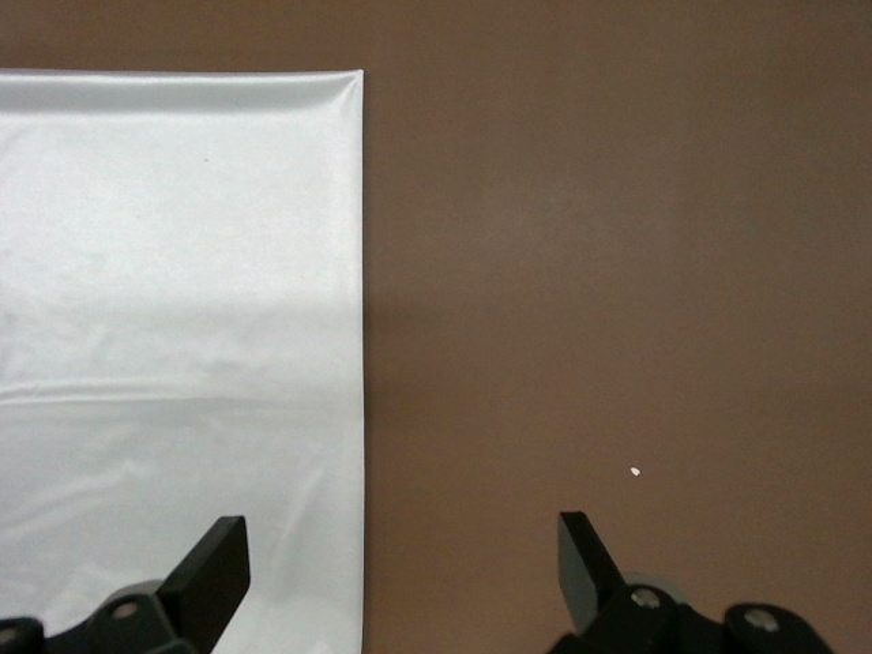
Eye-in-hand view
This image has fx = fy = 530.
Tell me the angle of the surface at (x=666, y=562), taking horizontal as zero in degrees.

~0 degrees

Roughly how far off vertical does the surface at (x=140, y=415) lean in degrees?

~90 degrees

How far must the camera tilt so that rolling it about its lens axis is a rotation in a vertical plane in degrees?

~84 degrees

